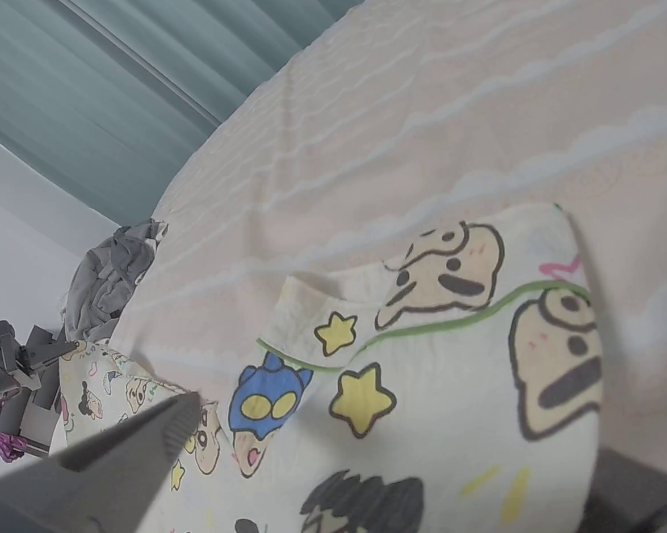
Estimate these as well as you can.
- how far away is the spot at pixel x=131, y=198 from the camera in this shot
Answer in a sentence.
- The spot at pixel x=131, y=198 lies at roughly 189.0 cm from the camera.
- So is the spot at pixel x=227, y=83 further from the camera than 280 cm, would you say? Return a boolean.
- false
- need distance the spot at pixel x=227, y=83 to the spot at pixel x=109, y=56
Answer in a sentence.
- Measured point to point, the spot at pixel x=227, y=83 and the spot at pixel x=109, y=56 are 65.5 cm apart.
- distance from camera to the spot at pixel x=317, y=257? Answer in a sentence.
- From where the picture was taken, the spot at pixel x=317, y=257 is about 18.3 cm away.
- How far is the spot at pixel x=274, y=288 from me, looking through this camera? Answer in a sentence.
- The spot at pixel x=274, y=288 is at a depth of 19.7 cm.
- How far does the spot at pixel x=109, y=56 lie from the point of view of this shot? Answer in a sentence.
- The depth of the spot at pixel x=109, y=56 is 99.4 cm.
